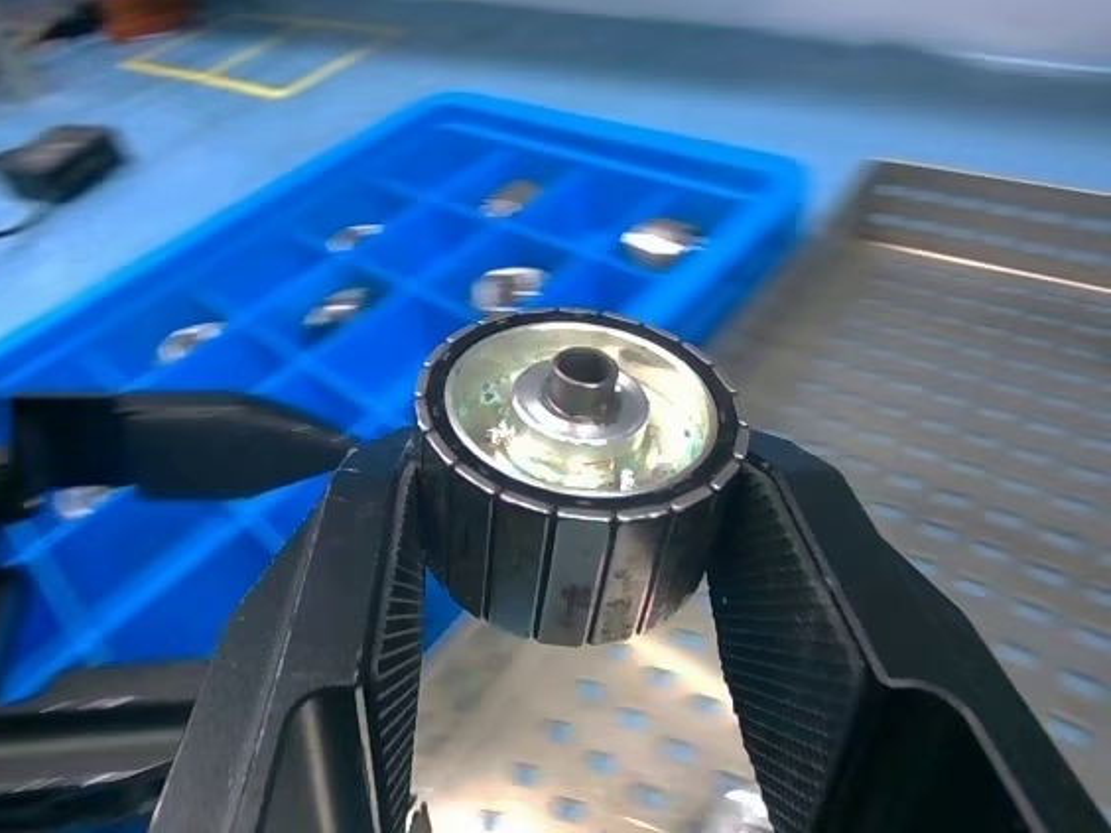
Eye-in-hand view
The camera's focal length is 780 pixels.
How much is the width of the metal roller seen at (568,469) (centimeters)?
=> Around 3.2 centimeters, I'd say.
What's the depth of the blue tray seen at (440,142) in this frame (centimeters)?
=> 46.5 centimeters or so.
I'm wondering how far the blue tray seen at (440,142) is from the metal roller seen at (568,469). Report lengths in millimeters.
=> Best guess: 412 millimeters.
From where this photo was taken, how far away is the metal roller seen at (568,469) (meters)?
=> 0.079 meters.
